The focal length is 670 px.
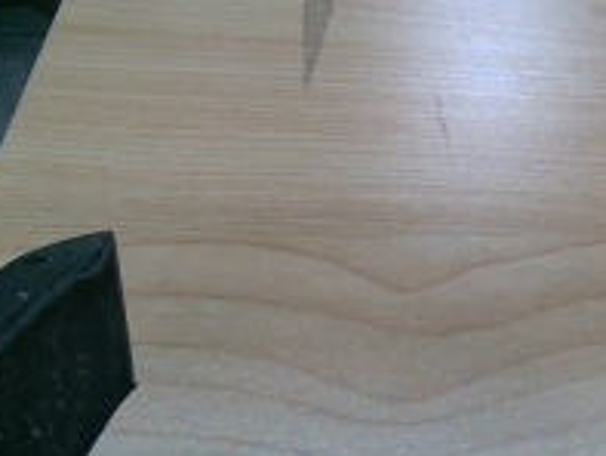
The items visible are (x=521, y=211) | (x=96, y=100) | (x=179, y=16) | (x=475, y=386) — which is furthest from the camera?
(x=179, y=16)

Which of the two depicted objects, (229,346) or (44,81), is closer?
(229,346)

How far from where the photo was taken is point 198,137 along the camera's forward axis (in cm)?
16.9

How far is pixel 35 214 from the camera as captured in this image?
155mm

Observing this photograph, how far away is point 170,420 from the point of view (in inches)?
4.79

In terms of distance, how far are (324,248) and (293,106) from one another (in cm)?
4.7

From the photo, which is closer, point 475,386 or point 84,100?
point 475,386

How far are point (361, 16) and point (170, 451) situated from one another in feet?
0.455

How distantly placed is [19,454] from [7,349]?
0.037 ft

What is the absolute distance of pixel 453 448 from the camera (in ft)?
0.380

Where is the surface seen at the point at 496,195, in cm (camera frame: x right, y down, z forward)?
(4.6, -0.8, 15.4)

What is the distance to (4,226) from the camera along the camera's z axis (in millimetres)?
153

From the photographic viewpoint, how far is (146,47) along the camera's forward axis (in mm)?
193

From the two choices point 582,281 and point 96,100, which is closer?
point 582,281

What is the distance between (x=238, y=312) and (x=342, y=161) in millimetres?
48

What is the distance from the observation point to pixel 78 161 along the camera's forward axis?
0.543 ft

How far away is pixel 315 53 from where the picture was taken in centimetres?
19.1

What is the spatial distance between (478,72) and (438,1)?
0.036 m

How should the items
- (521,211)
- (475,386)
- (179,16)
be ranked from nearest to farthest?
(475,386) → (521,211) → (179,16)

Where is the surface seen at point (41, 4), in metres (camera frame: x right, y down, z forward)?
(-0.487, -0.421, 1.338)

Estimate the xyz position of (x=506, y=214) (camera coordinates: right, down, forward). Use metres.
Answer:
(0.047, -0.003, 0.151)

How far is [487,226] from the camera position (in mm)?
148

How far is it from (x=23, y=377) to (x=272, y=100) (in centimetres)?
11.9
